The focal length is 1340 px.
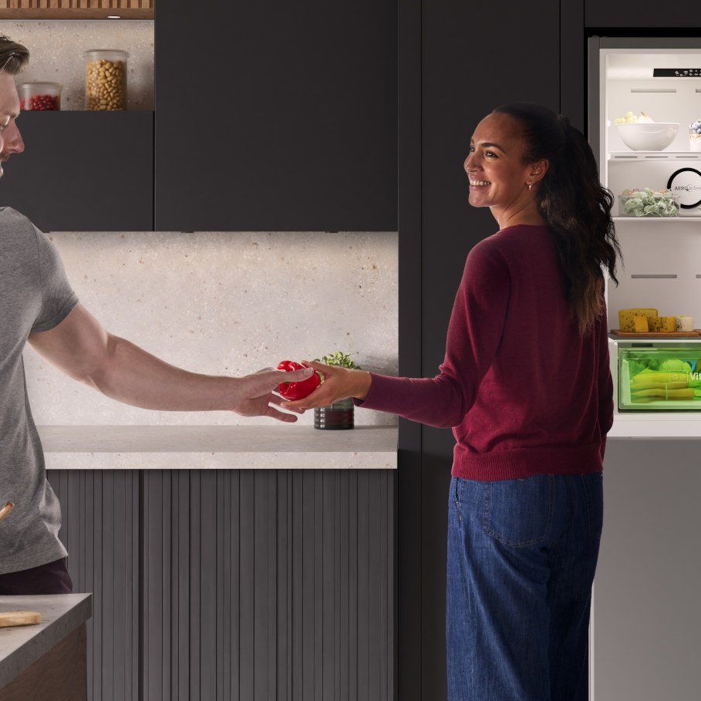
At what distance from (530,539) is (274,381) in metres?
0.57

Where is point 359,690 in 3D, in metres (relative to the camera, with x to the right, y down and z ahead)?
(0.02, 0.80, 3.13)

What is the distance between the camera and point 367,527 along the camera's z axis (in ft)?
10.3

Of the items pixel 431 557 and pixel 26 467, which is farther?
pixel 431 557

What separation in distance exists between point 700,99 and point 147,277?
1628 millimetres

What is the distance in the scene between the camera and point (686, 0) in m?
3.16

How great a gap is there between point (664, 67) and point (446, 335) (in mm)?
914

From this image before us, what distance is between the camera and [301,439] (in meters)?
3.40

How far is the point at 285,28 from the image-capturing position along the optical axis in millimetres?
3383

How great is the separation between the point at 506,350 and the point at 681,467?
785mm

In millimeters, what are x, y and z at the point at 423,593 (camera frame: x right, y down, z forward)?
(175, 581, 3168)

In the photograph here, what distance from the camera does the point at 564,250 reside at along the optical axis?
2522 mm

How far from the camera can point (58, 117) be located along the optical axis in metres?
3.44

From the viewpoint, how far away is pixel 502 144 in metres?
2.61

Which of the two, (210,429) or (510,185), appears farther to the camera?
(210,429)

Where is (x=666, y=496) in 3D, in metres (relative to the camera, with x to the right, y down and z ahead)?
(0.74, 0.34, 3.07)

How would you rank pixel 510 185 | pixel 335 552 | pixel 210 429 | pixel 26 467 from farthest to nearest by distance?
pixel 210 429 → pixel 335 552 → pixel 510 185 → pixel 26 467

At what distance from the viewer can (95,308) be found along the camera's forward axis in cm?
392

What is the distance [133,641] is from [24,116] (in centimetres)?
135

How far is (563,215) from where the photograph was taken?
2554mm

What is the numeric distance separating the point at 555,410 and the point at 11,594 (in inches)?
40.9

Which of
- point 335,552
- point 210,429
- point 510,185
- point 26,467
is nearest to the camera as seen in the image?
point 26,467

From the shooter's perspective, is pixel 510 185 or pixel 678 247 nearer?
pixel 510 185
